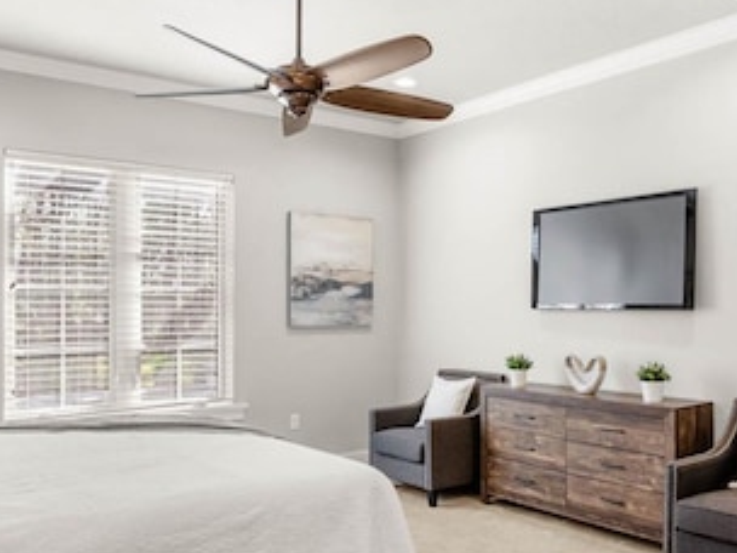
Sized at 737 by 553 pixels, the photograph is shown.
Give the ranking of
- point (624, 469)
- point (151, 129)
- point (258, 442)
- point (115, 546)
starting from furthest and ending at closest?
point (151, 129), point (624, 469), point (258, 442), point (115, 546)

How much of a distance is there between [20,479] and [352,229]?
390 centimetres

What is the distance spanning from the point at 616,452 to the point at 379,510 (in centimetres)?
212

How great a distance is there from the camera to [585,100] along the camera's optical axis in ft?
16.5

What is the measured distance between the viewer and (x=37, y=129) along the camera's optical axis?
15.5 feet

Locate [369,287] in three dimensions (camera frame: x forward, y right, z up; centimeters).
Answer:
(616, 0, -9)

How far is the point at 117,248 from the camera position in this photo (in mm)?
5051

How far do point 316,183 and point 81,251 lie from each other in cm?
182

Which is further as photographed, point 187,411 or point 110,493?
point 187,411

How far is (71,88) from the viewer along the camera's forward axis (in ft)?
16.0

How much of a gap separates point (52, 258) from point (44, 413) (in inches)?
37.1

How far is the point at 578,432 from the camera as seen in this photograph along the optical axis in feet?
14.7

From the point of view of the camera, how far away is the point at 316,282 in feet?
19.2

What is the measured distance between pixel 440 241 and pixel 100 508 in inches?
167

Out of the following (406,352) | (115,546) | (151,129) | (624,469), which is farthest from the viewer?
(406,352)

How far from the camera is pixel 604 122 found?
490 cm

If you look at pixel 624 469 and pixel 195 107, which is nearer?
pixel 624 469

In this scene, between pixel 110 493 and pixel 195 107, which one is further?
pixel 195 107

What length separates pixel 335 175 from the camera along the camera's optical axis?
6051 millimetres

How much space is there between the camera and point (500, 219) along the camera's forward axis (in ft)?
18.2

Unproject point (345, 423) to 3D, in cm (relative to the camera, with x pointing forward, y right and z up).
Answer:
(599, -18, -113)

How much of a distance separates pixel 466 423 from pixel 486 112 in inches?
85.9

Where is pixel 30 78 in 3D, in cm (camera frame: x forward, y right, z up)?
(472, -201, 117)
